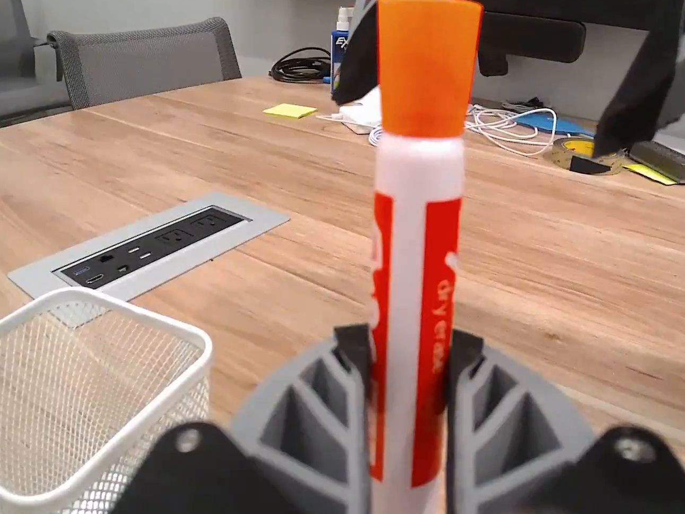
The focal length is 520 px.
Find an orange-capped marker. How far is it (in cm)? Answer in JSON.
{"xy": [428, 27], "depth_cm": 8.3}
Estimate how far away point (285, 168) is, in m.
0.705
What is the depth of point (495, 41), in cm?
101.4
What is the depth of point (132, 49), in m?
1.041
